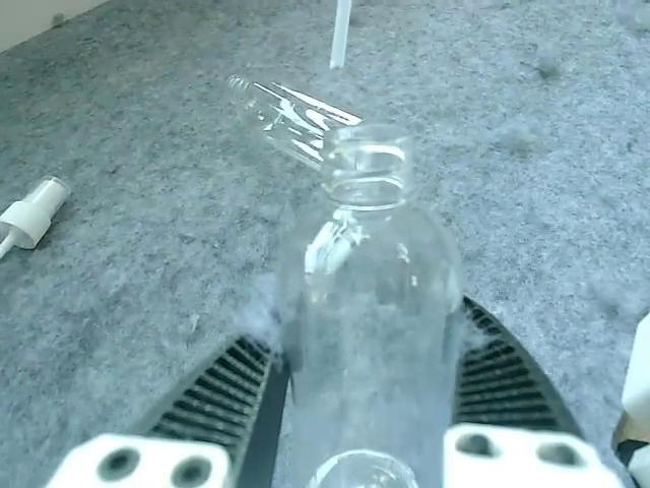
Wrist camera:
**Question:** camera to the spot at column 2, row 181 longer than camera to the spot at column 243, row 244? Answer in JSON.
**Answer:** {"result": true}

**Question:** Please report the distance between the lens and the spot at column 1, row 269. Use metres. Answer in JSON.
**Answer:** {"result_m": 0.251}

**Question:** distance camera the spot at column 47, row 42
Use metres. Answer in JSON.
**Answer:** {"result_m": 0.393}

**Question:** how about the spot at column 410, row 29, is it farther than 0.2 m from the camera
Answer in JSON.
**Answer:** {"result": true}

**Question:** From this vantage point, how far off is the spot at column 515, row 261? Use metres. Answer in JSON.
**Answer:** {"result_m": 0.231}

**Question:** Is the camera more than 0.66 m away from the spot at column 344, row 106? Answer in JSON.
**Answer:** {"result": false}

